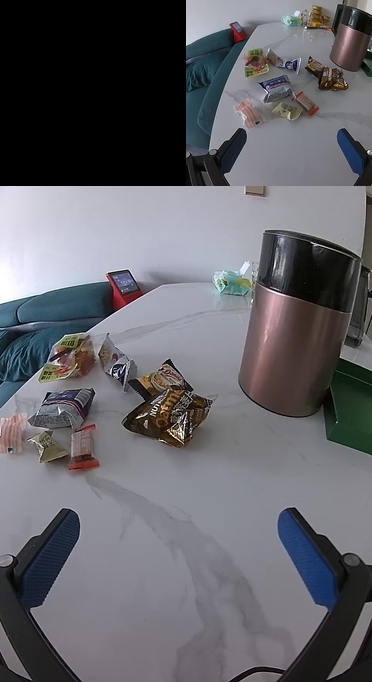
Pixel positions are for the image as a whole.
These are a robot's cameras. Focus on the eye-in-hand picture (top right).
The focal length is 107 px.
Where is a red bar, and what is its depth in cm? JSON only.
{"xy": [305, 104], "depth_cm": 23.7}
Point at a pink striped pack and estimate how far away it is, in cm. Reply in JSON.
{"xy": [249, 114], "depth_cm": 20.7}
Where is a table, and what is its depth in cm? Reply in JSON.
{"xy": [290, 155], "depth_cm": 18.2}
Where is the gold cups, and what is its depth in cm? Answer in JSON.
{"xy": [317, 13], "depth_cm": 73.4}
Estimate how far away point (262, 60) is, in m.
0.292
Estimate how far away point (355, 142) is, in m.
0.076
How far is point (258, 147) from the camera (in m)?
0.187
